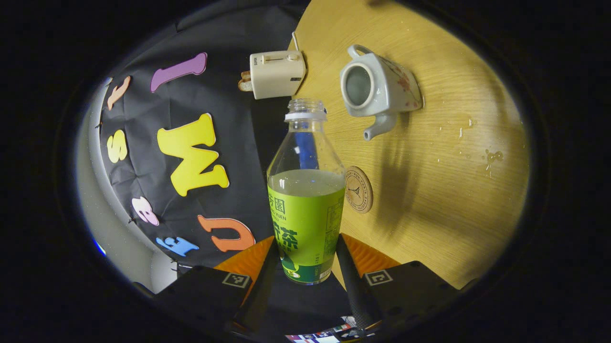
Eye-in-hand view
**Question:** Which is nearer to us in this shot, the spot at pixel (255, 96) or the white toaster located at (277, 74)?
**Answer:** That's the white toaster located at (277, 74).

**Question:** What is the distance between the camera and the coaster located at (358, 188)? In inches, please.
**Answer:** Depth: 11.0 in.

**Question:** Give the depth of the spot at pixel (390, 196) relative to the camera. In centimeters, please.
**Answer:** Somewhere near 19.7 cm.

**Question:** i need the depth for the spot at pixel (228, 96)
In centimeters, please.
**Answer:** Close to 45.5 cm.

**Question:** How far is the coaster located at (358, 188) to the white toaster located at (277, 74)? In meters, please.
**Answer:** ~0.369 m

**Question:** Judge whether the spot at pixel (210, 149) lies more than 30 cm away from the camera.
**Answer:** Yes

